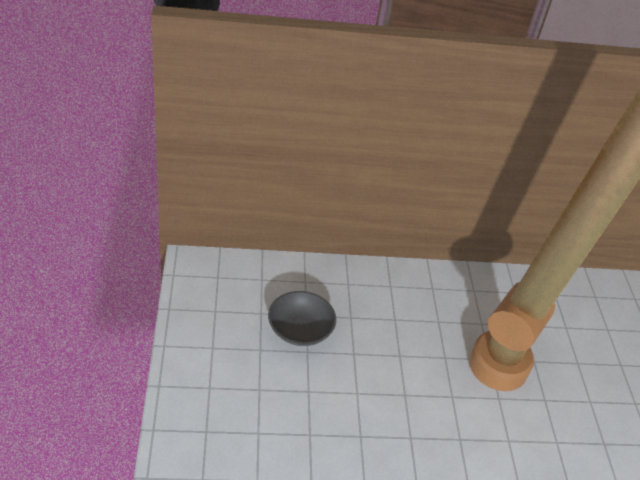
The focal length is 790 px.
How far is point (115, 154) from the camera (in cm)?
257.8
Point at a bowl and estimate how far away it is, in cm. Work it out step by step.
Position in the image: (302, 318)
Endpoints: (268, 318), (336, 318)
Size in the image = 336 − 268 = 68 px
Actual size ≈ 8.7 cm
Distance = focal length × actual size / size in the image = 790 × 8.7 / 68 = 101.1 cm
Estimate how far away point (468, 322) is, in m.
1.063
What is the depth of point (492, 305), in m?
1.090
